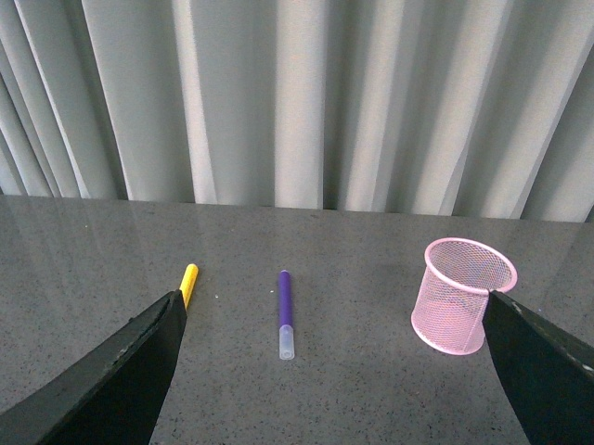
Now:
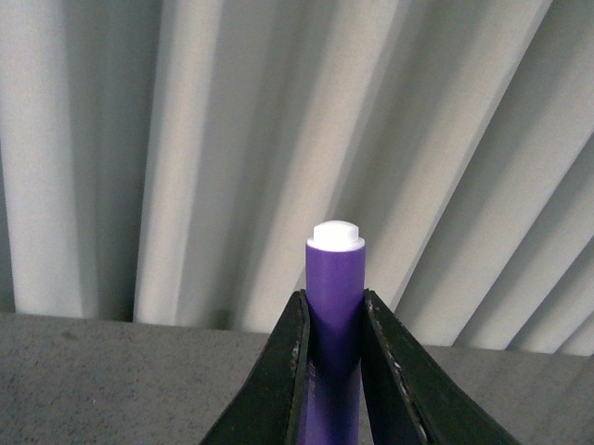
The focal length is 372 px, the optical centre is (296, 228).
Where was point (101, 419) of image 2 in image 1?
[351, 249]
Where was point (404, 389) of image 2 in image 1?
on the gripper
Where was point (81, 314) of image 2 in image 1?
[316, 206]
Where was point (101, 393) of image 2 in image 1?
[345, 239]
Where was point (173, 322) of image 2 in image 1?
[369, 209]
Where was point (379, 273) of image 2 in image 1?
[512, 165]
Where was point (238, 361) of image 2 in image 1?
[417, 227]
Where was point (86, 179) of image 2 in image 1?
[324, 117]
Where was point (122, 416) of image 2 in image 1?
[360, 248]
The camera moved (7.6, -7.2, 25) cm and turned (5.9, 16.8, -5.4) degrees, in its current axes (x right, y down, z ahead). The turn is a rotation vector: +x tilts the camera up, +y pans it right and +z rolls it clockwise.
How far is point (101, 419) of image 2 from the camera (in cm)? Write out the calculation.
Same point in image 1: (351, 249)
Lens distortion: small
With the camera's turn undone = (351, 249) rotated by (-5.9, -16.8, 5.4) degrees = (237, 288)
Shift in x = 237 − 101 = 136 px
Pixels from centre = 237 − 296 = -59 px
Depth = (focal length × move right − pixels from centre × move ahead) / shift = (372 × 7.6 − (-59) × 25) / 136 = (2827.2 − (-1475)) / 136 = 4302.2 / 136 = 31.6 cm
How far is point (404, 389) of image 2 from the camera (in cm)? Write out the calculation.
Same point in image 1: it moves with the camera, so can't triangulate
Depth ≈ 6.5 cm
